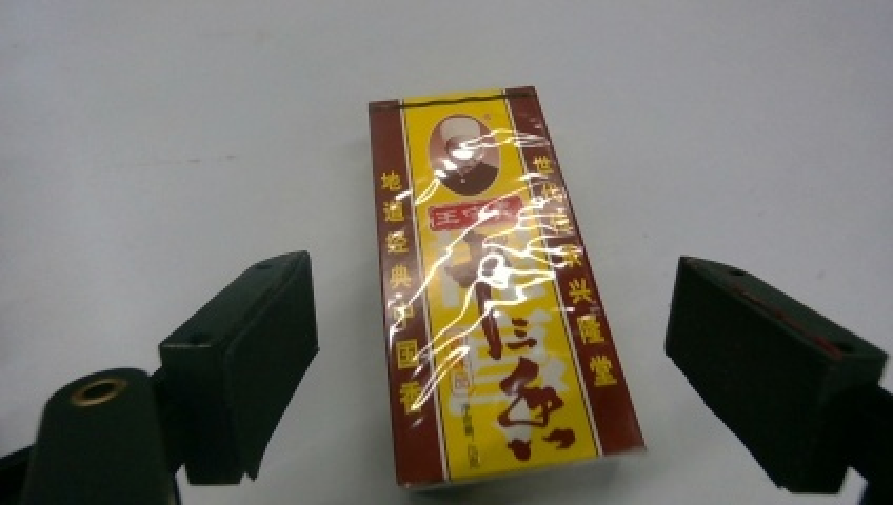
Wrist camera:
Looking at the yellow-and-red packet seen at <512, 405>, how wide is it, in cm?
About 5.6 centimeters

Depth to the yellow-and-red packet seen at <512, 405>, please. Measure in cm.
About 10.9 centimeters

